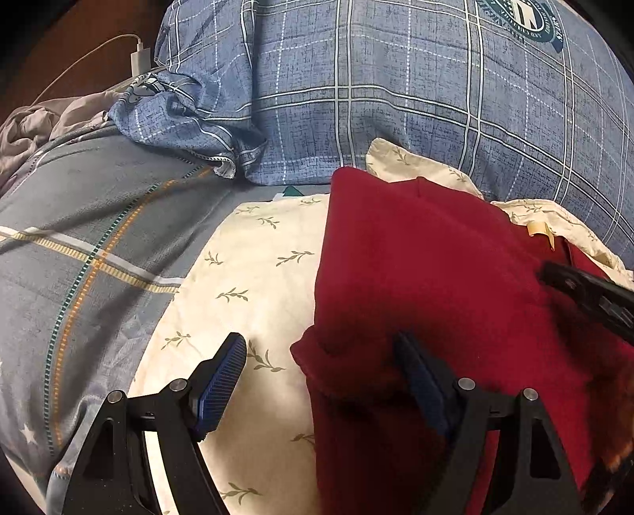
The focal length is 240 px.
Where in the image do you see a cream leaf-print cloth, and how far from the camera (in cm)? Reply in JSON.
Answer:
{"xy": [254, 277], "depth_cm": 16.8}

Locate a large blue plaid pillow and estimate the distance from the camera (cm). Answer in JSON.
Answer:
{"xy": [416, 91], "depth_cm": 20.7}

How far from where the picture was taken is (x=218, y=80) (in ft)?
0.785

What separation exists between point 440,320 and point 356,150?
219 millimetres

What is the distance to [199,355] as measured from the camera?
12.8cm

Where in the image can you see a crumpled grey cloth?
(35, 127)

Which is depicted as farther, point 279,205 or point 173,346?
point 279,205

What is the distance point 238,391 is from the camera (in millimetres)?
111

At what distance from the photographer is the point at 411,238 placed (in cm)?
13.4

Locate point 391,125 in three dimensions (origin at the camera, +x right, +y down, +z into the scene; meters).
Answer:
(0.080, -0.144, 0.230)

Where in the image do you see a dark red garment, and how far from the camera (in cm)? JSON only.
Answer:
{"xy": [428, 269], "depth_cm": 12.1}

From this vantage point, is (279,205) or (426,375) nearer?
(426,375)

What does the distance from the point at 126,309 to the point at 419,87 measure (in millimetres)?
358

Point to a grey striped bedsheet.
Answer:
(79,238)

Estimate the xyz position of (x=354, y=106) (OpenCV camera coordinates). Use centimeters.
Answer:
(4.0, -16.6, 23.1)

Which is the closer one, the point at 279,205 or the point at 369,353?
the point at 369,353

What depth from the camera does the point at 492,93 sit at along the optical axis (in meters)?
0.178

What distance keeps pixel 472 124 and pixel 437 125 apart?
0.043m

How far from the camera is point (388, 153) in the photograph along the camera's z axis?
24.7 cm

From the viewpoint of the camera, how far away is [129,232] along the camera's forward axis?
0.172 metres

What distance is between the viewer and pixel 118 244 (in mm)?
161

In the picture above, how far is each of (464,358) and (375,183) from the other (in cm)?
12.2
